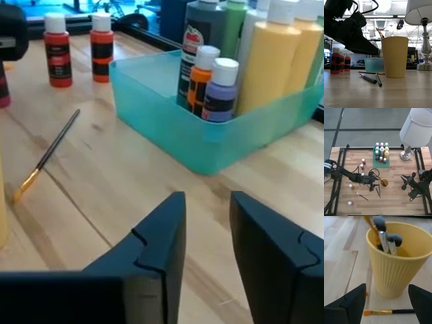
Operator: What is the depth gap between the gripper fingertips and the brush at column 51, row 151, along the approach direction only? (in cm)
Robot: 21.4cm
